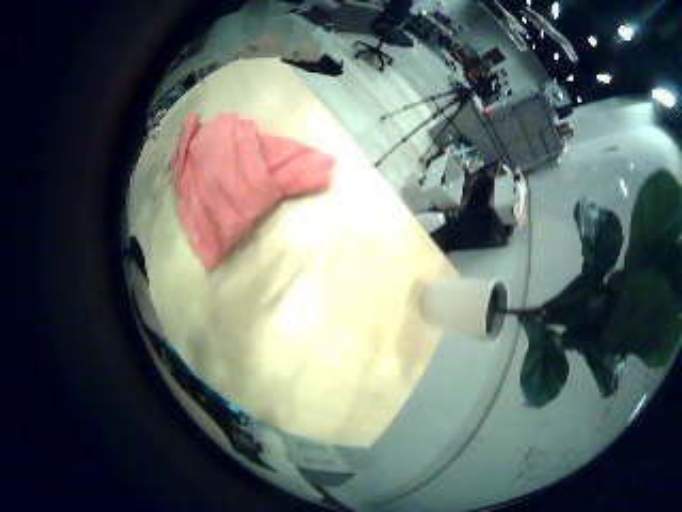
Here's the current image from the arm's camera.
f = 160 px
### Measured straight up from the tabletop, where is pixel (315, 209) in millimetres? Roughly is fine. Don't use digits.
Zero millimetres.

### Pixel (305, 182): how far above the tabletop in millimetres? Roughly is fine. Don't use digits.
Forty-four millimetres.

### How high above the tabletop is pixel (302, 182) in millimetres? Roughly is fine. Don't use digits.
Forty-three millimetres.

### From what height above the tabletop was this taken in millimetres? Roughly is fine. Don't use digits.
Three hundred seventy-four millimetres.

